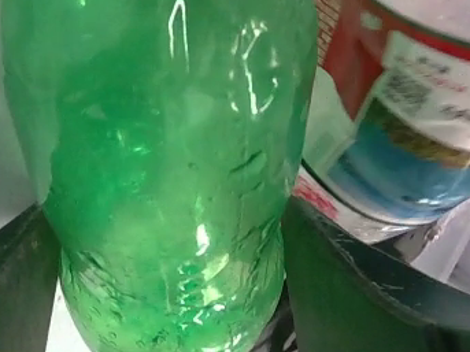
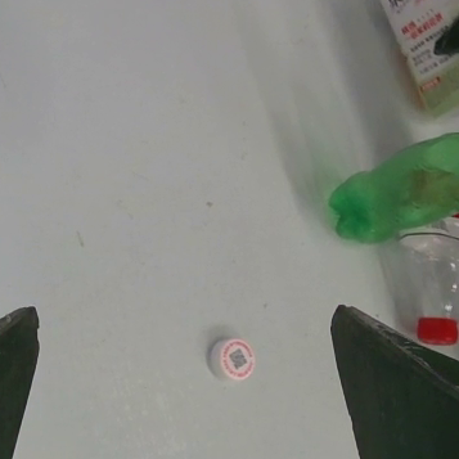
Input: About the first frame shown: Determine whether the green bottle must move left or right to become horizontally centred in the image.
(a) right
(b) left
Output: (a) right
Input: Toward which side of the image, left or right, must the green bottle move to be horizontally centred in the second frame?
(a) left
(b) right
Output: (a) left
